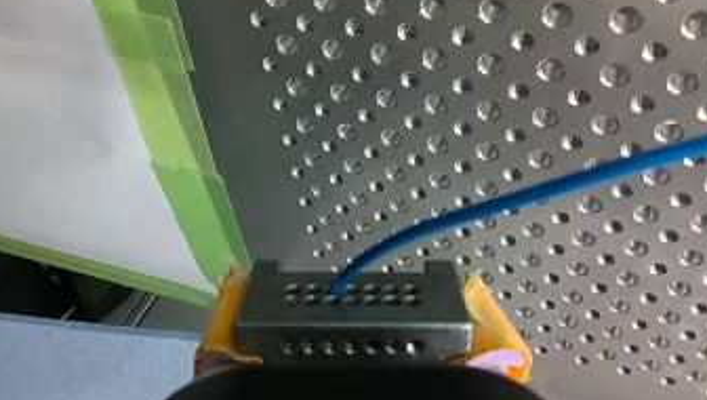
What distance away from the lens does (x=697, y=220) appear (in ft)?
0.79

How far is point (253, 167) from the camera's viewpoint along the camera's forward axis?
1.025 feet

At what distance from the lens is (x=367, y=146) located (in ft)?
0.90

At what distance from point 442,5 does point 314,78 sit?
0.211 ft

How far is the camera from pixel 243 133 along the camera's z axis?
297 millimetres

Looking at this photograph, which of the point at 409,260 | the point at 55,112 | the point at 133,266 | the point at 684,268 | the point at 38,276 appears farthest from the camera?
the point at 38,276

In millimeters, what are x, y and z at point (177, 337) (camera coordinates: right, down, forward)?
(-125, 98, 446)

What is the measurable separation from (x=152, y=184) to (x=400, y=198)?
0.15 meters

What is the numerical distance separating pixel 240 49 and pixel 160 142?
90 millimetres

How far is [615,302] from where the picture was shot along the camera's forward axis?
289 mm

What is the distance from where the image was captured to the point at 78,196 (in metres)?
0.41

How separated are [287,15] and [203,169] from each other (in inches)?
4.58

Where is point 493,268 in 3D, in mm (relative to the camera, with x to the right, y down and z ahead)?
(66, 32, 299)

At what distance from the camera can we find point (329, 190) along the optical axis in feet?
0.99

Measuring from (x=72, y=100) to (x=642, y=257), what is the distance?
0.29 m

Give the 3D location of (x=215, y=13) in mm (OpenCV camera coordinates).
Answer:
(-55, -74, 252)

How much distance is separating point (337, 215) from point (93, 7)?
0.475 ft

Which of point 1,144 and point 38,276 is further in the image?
point 38,276

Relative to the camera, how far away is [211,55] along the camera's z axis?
26.9 centimetres

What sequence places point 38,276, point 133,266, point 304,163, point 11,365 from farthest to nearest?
point 38,276 > point 11,365 > point 133,266 > point 304,163

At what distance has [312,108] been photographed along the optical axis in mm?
269

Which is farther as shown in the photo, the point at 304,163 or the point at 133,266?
the point at 133,266
